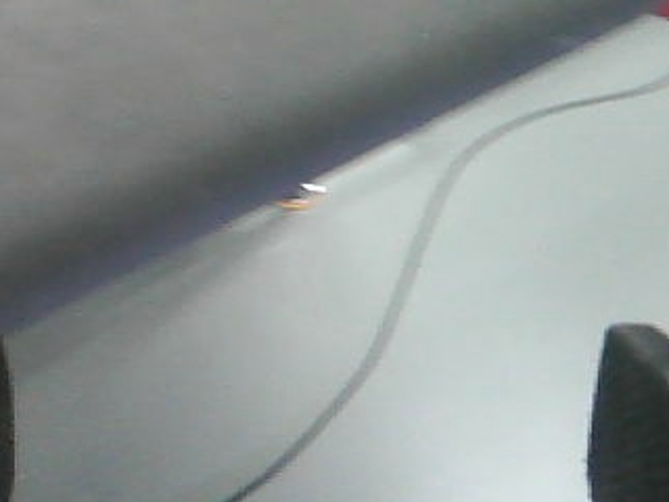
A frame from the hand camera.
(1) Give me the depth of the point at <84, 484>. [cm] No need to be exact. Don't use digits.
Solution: one hundred thirty-eight centimetres
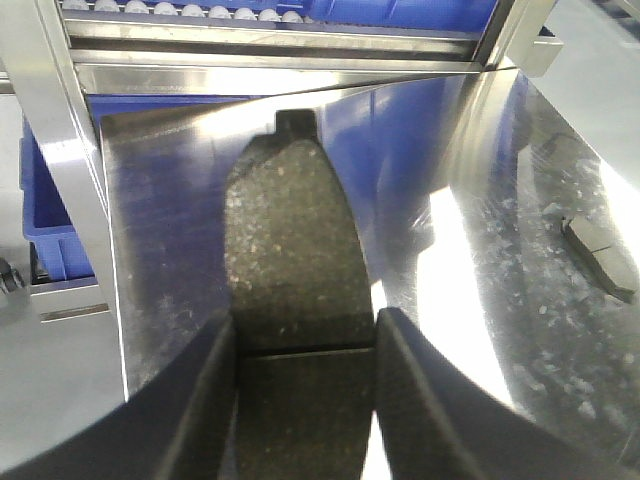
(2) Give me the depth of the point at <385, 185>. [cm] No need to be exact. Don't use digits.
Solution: fifty-seven centimetres
